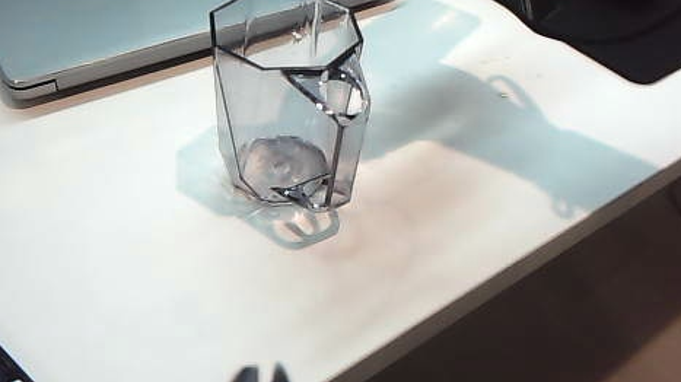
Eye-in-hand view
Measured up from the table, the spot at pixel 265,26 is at 8 centimeters.
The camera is 29 centimeters above the table.
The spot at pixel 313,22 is 9 centimeters above the table.
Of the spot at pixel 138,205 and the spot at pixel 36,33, the spot at pixel 36,33 is higher.
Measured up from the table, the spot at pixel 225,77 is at 9 centimeters.
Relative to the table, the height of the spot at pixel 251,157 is 4 centimeters.
